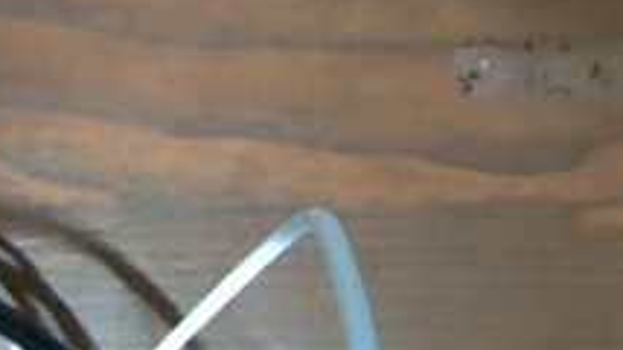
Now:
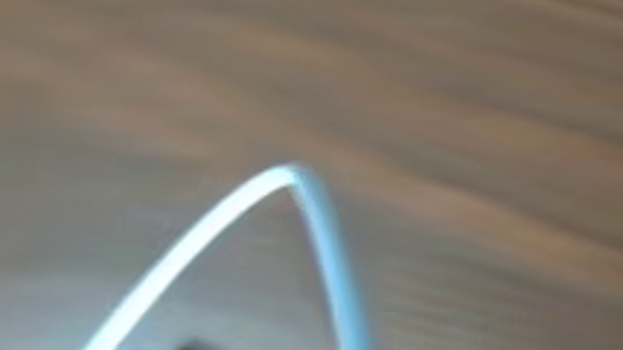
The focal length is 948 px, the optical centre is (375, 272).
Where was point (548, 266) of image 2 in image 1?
[330, 191]
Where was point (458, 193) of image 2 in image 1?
[221, 143]
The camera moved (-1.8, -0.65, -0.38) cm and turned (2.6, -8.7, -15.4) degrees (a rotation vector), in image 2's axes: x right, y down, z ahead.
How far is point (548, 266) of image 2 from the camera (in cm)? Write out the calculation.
Same point in image 1: (330, 191)
Lens distortion: small
Without the rotation = (330, 191) rotated by (-2.6, 8.7, 15.4) degrees = (490, 244)
Disparity in x = 490 - 548 = -58 px
Pixels from centre = 490 - 375 = 115 px
Depth = (focal length * move right - pixels from centre * move ahead) / disparity = (948 * (-1.8) - 115 * (-0.38)) / (-58) = (-1706.4 - (-43.7)) / (-58) = -1662.7 / (-58) = 28.7 cm
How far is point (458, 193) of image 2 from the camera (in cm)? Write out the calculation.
Same point in image 1: (221, 143)
Lens distortion: small
Without the rotation = (221, 143) rotated by (-2.6, 8.7, 15.4) degrees = (398, 171)
Disparity in x = 398 - 458 = -60 px
Pixels from centre = 398 - 375 = 23 px
Depth = (focal length * move right - pixels from centre * move ahead) / disparity = (948 * (-1.8) - 23 * (-0.38)) / (-60) = (-1706.4 - (-8.74)) / (-60) = -1697.66 / (-60) = 28.3 cm
